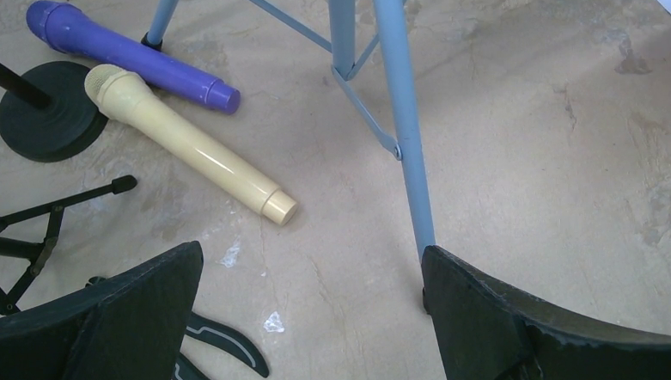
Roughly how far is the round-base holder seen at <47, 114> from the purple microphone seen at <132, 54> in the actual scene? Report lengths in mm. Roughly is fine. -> 103
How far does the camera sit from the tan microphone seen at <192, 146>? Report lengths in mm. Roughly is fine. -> 325
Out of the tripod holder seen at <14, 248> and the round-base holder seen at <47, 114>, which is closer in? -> tripod holder
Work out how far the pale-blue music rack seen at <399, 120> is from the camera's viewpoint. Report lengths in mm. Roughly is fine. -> 203
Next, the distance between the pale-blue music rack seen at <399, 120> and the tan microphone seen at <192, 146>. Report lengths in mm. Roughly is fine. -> 202
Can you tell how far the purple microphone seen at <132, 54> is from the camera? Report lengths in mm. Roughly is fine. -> 357
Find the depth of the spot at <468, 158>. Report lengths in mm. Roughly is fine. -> 345
